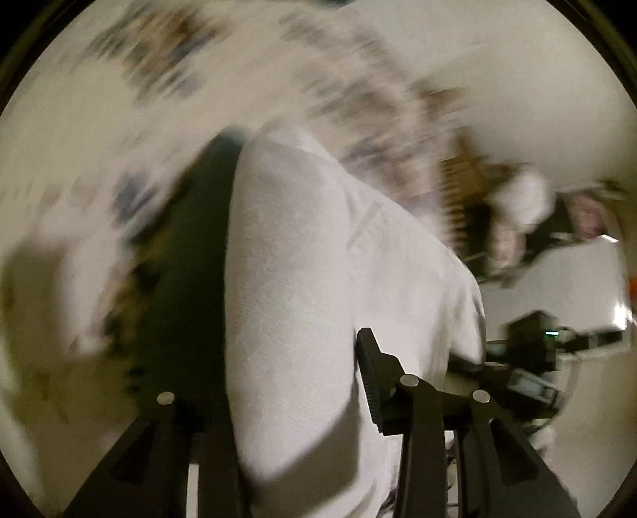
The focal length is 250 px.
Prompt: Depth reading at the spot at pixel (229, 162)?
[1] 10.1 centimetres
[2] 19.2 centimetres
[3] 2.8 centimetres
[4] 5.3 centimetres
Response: [2]

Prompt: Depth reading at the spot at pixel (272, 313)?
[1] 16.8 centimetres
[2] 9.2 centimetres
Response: [2]

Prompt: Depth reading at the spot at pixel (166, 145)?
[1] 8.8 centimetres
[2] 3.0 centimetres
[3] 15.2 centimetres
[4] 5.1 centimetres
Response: [3]

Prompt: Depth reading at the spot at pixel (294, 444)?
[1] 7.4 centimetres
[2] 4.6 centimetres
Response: [1]

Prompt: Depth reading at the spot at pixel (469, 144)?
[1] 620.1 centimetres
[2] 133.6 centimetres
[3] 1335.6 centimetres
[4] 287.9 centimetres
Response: [2]

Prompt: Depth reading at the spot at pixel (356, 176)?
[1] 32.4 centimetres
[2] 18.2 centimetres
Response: [1]

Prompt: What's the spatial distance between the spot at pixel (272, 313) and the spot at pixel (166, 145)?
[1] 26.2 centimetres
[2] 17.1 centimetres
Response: [2]

